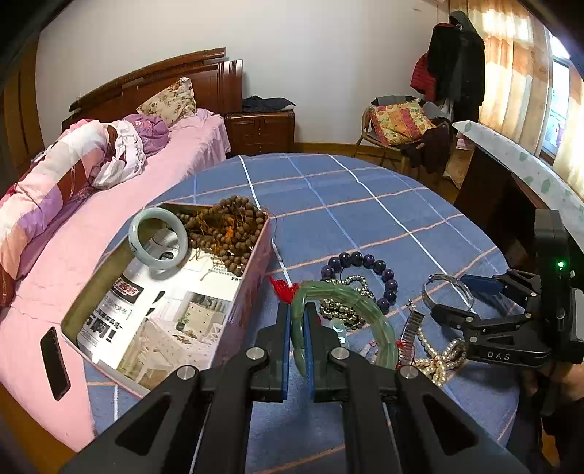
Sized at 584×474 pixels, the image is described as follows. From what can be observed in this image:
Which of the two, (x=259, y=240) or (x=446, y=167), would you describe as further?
(x=446, y=167)

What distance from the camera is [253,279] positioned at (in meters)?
0.185

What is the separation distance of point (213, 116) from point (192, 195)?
1.486m

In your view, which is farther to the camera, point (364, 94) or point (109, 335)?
point (364, 94)

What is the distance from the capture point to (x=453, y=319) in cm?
16.2

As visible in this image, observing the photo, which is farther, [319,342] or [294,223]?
[294,223]

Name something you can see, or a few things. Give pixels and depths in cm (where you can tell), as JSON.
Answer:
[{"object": "green jade segment bracelet", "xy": [350, 310]}, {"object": "pink box", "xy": [175, 292], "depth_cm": 19.9}, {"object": "pale jade bangle", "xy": [158, 239]}]

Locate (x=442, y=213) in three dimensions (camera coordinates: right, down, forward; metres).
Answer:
(0.249, -0.065, 0.314)

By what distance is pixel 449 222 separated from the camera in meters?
0.298

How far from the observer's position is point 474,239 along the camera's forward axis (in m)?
0.269

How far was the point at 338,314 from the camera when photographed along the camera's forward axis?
7.38 inches

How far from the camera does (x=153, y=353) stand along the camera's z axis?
0.148 meters

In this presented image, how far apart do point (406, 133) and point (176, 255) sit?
4.815ft

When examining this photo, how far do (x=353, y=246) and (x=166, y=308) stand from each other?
21.5 centimetres

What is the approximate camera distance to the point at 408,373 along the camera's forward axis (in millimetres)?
62

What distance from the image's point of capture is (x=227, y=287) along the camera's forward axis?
8.25 inches

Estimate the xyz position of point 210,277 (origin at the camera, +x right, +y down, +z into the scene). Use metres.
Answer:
(-0.086, 0.026, 0.217)
